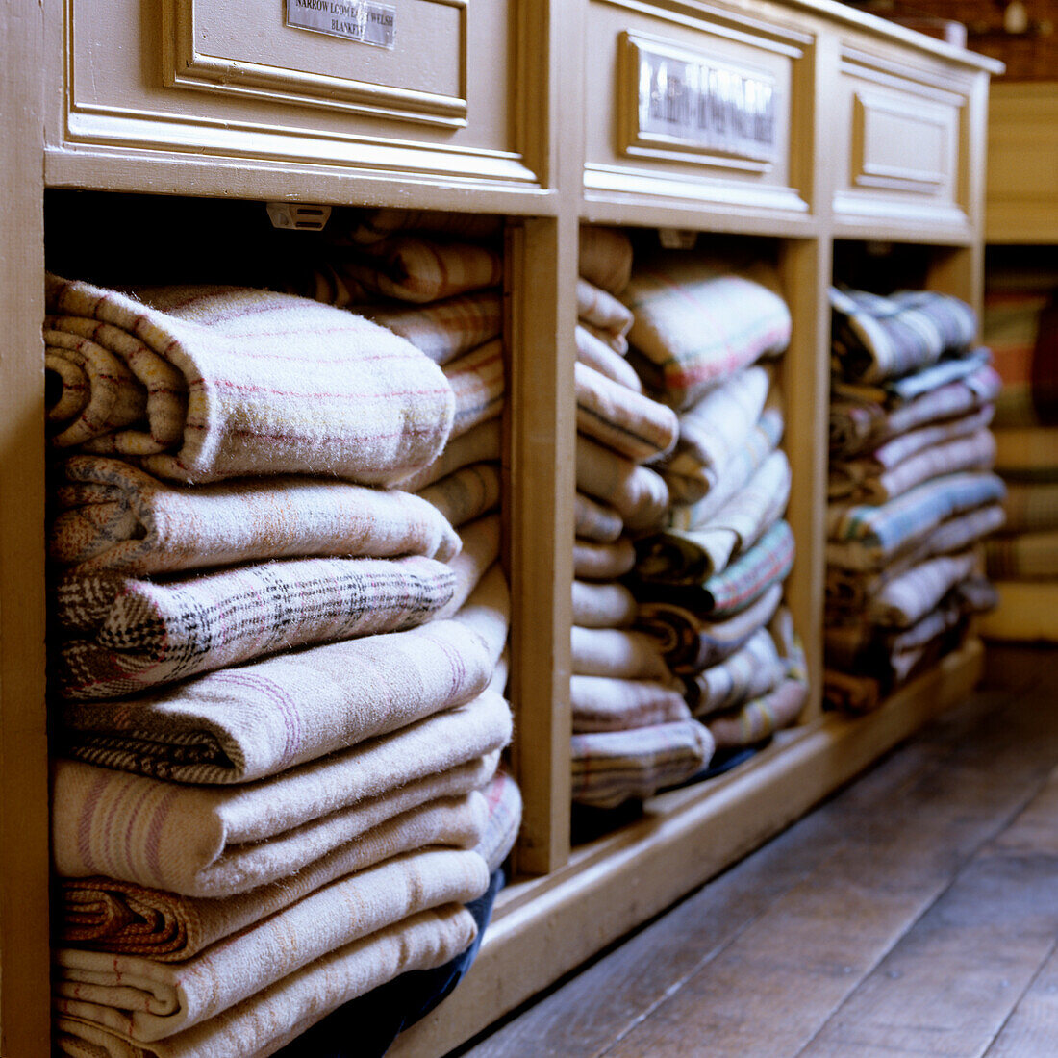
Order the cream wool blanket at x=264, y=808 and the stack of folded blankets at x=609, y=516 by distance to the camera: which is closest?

The cream wool blanket.

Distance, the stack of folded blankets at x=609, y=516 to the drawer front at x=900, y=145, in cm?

106.2 centimetres.

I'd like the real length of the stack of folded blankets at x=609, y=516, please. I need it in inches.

26.2 inches.

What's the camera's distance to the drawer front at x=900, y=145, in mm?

3512 millimetres.

